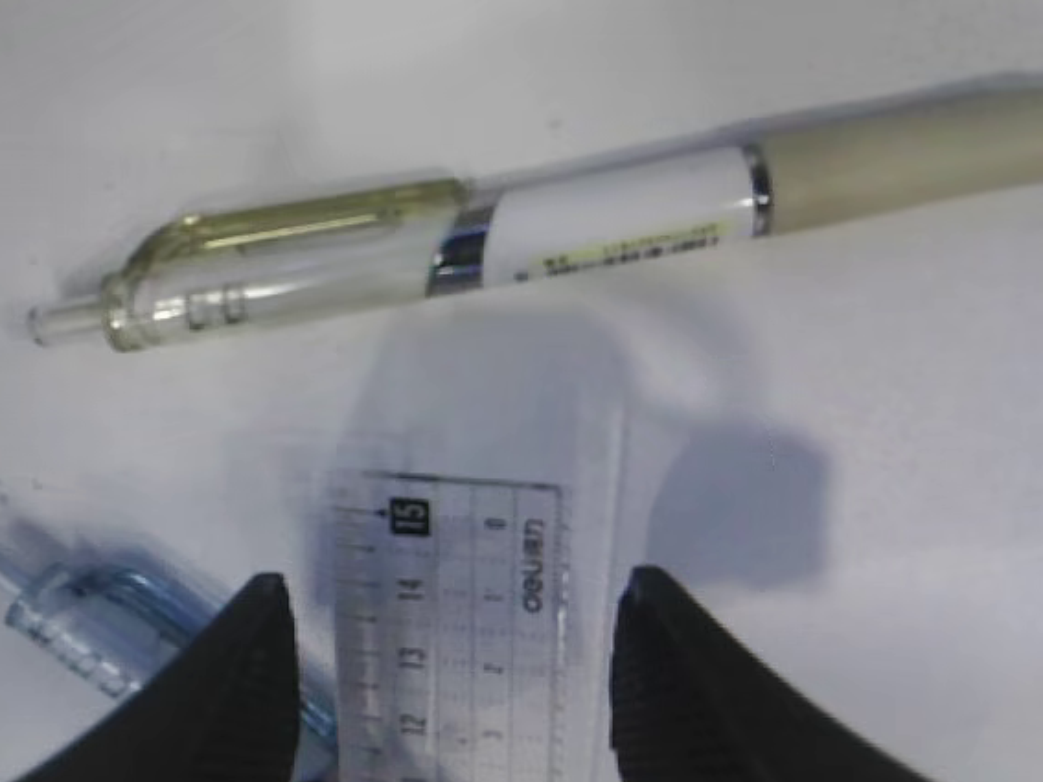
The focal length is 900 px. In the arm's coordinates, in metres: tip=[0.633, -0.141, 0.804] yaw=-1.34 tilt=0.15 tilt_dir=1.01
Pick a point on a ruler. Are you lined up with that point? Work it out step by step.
Ruler: pixel (464, 681)
Spot straight below the gripper: (447, 595)
Offset right in the image ≈ 0.003 m
Offset up in the image ≈ -0.010 m
Image right, in the arm's axes = (cos(yaw), sin(yaw)) = (cos(-1.34), sin(-1.34)) = (0.229, -0.973)
Image up, in the arm's axes = (-sin(yaw), cos(yaw)) = (0.973, 0.229)
Move = offset right * image right + offset up * image up = 0.003 * (0.229, -0.973) + (-0.010) * (0.973, 0.229) = (-0.009, -0.005) m
Target = tip + move = (0.633, -0.141) + (-0.009, -0.005) = (0.624, -0.146) m
Length of the move = sqrt((-0.009)^2 + (-0.005)^2) = 0.010 m
Lined up (within 0.02 m)? 0.010 < 0.02, so yes
